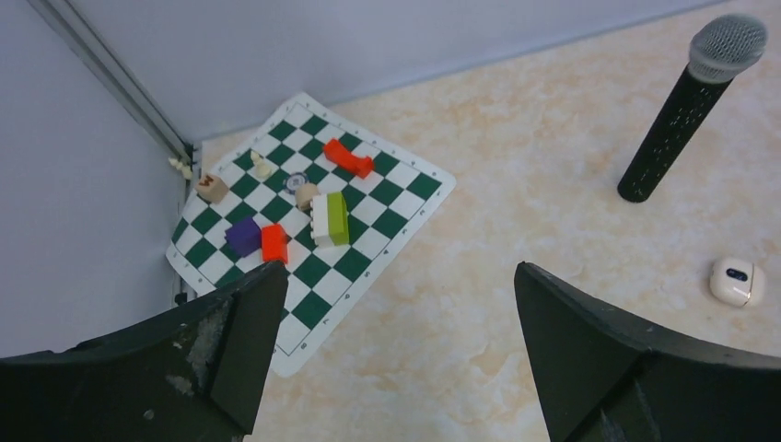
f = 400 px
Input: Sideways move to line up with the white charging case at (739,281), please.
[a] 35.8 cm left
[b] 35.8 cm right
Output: b
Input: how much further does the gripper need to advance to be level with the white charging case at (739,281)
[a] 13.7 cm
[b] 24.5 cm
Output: a
